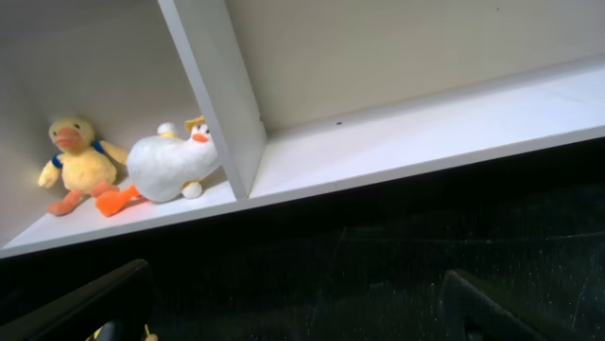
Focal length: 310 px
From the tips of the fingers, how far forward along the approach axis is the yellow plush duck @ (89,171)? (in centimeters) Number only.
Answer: 28.8
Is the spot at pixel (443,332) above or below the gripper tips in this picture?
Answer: Below
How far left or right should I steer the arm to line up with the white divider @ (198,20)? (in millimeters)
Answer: left: 102
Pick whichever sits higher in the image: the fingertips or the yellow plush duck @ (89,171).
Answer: The yellow plush duck @ (89,171)
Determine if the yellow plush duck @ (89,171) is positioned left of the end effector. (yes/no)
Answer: Yes
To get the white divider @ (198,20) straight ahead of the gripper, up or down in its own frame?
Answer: up
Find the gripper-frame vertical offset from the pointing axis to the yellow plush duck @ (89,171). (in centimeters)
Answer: down: 12.1
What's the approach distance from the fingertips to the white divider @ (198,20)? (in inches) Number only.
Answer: 9.9
